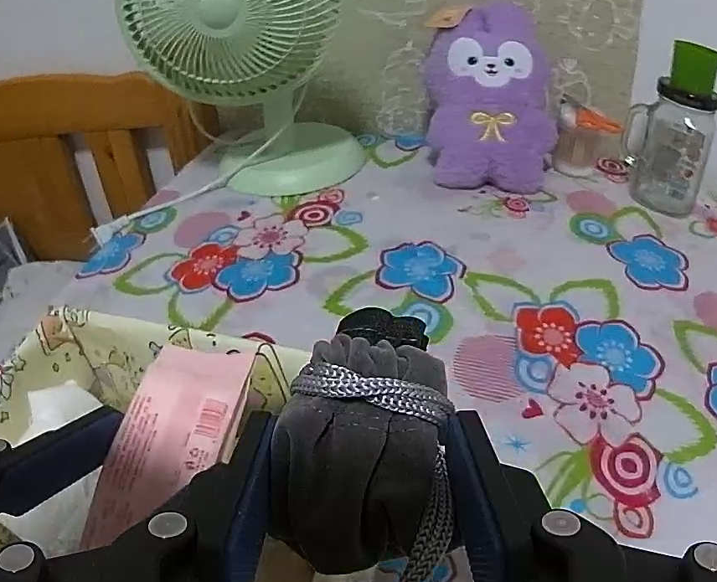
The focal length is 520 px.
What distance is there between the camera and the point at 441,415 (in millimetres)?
113

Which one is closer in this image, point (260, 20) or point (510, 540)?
point (510, 540)

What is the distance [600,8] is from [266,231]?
46.9 centimetres

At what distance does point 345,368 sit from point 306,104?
616 mm

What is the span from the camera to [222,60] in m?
0.42

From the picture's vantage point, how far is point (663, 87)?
431 millimetres

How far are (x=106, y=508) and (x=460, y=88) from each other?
0.50m

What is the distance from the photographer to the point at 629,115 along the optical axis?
569 millimetres

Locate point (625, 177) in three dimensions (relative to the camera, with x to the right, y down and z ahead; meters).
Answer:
(0.324, -0.138, 0.557)

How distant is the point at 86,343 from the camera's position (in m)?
0.26

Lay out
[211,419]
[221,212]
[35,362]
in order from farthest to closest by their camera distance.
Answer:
[221,212]
[35,362]
[211,419]

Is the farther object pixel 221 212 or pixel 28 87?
pixel 28 87

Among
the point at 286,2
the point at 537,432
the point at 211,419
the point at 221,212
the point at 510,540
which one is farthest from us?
the point at 221,212

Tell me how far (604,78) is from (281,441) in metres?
0.62

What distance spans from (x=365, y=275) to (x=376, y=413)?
320mm

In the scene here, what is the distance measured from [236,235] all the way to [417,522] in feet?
1.38

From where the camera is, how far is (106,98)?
672mm

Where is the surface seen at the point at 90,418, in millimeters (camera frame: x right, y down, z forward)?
(-88, 41, 149)

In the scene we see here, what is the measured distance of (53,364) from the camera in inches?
9.86

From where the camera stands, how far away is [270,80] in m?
0.46

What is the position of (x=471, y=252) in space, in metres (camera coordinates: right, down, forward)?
(0.099, -0.034, 0.449)

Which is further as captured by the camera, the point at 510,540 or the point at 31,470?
the point at 31,470

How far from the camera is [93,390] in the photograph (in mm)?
278
